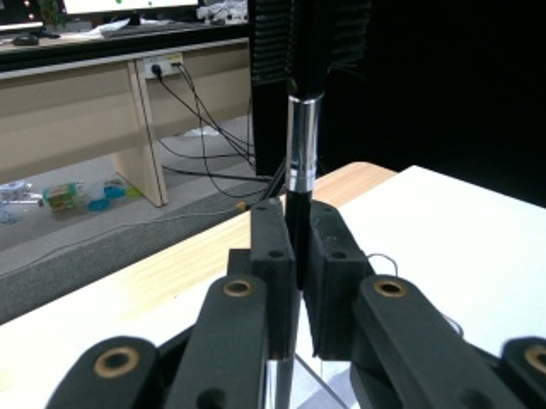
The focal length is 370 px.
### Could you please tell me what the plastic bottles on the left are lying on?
The plastic bottles are lying on the floor, near the desk.

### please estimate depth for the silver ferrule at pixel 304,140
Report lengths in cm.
9 centimetres

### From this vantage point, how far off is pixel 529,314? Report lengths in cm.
31 centimetres

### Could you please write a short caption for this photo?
A black robotic gripper reaches over a table toward a dark upright rod with a shiny silver band.

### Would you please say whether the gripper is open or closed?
The gripper looks nearly closed, with its two fingers close together around the dark rod.

